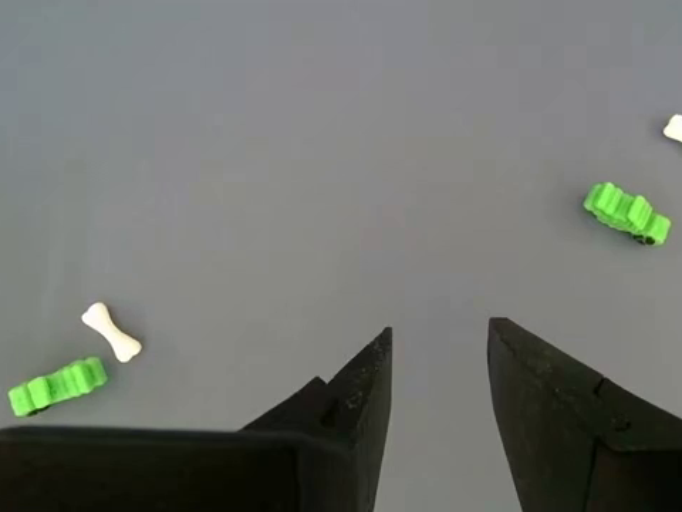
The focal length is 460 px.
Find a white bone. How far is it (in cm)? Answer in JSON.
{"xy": [95, 317], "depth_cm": 17.3}
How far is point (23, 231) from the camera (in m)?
0.18
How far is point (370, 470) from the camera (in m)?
0.07
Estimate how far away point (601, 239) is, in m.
0.19
